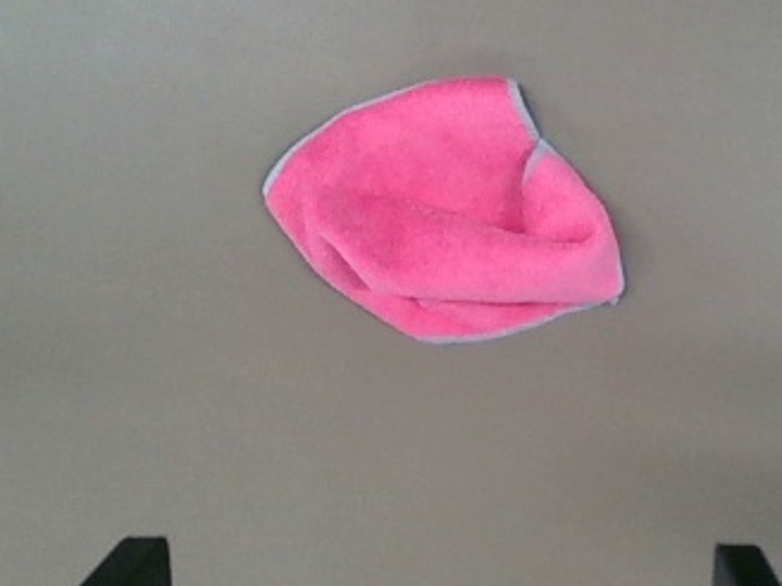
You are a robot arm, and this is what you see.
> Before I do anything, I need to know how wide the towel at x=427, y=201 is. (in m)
0.170
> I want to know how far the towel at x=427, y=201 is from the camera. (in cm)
55.6
